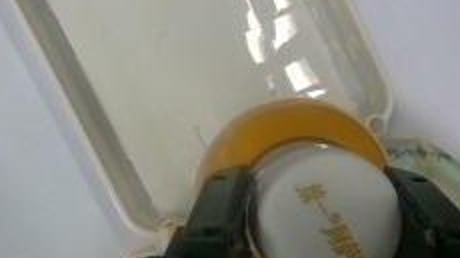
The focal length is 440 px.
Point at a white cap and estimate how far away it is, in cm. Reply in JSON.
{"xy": [327, 215], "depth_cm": 9.2}
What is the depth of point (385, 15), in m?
0.348
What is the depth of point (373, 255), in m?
0.093
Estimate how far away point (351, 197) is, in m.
0.092
